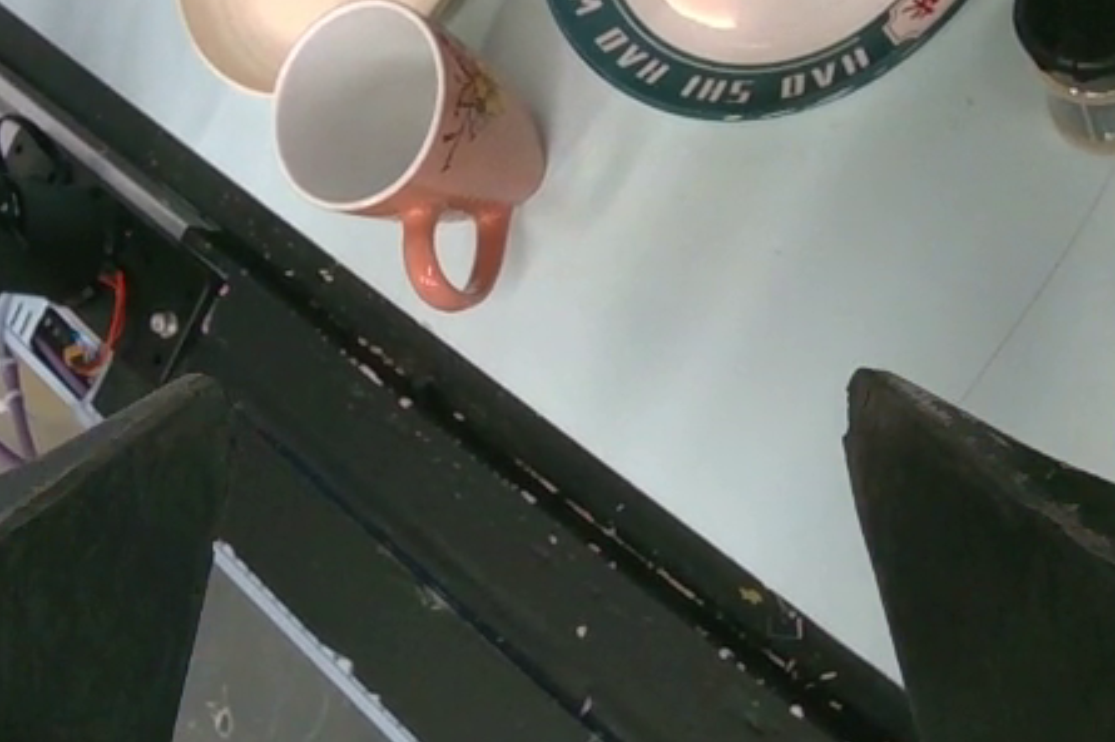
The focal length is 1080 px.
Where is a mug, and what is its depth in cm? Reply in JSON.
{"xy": [372, 136], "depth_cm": 43.7}
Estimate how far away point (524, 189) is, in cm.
46.8
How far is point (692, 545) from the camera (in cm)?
43.5
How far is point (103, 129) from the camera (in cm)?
63.8
